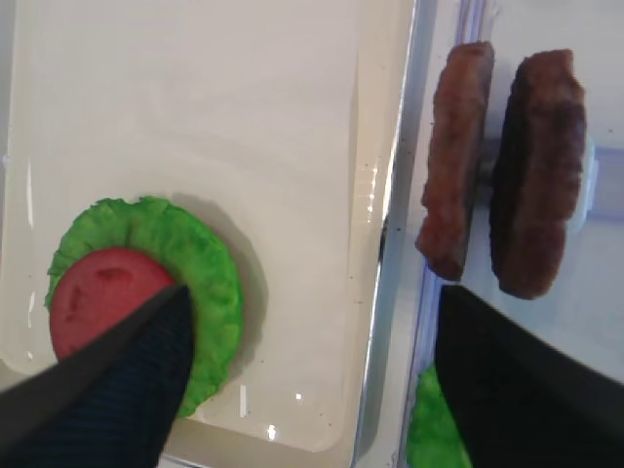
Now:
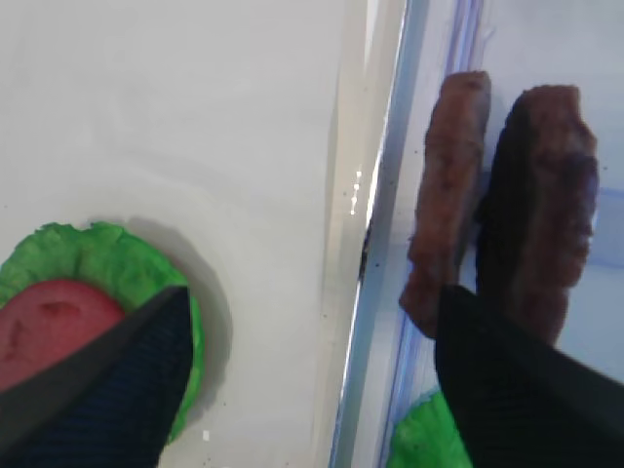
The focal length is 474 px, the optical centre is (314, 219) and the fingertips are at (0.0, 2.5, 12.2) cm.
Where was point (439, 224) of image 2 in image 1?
[447, 170]
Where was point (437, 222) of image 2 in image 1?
[446, 168]
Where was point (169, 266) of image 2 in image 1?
[209, 234]
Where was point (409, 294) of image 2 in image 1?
[424, 236]
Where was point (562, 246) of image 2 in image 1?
[555, 183]
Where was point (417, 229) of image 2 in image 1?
[429, 177]
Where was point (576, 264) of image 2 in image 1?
[570, 198]
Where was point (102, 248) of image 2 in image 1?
[150, 219]
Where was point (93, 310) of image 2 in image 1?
[143, 275]
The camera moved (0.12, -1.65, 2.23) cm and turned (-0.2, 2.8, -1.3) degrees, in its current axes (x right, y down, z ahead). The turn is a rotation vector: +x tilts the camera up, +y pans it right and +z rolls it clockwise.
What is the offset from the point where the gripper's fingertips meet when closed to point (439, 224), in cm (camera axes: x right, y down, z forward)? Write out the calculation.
In image 1: (447, 170)
Lens distortion: small
Corrected for the turn = (447, 170) rotated by (0.2, -2.8, 1.3) degrees = (423, 172)
Disparity in y = 172 - 224 = -52 px
Pixels from centre = 172 - 219 = -47 px
Depth = (focal length * move down - pixels from centre * move ahead) / disparity = (474 * (-1.65) - (-47) * 2.23) / (-52) = (-782.1 - (-104.81)) / (-52) = -677.29 / (-52) = 13.0 cm
Right of the camera = (x - centre x) * depth / focal length = (439 - 314) * 13.0 / 474 = 3.4 cm
Down from the camera = (y - centre y) * depth / focal length = (224 - 219) * 13.0 / 474 = 0.1 cm
From the fingertips = (right, down, depth) - fingertips = (3.4, 0.1, 13.0) - (0.0, 2.5, 12.2) = (3.4, -2.4, 0.8) cm
If I closed now, would that point be between the fingertips? no
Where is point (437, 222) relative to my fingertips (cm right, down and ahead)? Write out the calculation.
In image 1: (446, 168)
Lens distortion: small
Corrected for the turn = (446, 168) rotated by (0.2, -2.8, 1.3) degrees = (423, 170)
Disparity in y = 170 - 222 = -52 px
Pixels from centre = 170 - 219 = -49 px
Depth = (focal length * move down - pixels from centre * move ahead) / disparity = (474 * (-1.65) - (-49) * 2.23) / (-52) = (-782.1 - (-109.27)) / (-52) = -672.83 / (-52) = 12.9 cm
Right of the camera = (x - centre x) * depth / focal length = (437 - 314) * 12.9 / 474 = 3.3 cm
Down from the camera = (y - centre y) * depth / focal length = (222 - 219) * 12.9 / 474 = 0.1 cm
From the fingertips = (right, down, depth) - fingertips = (3.3, 0.1, 12.9) - (0.0, 2.5, 12.2) = (3.3, -2.4, 0.7) cm
If I closed now, would that point be between the fingertips? no
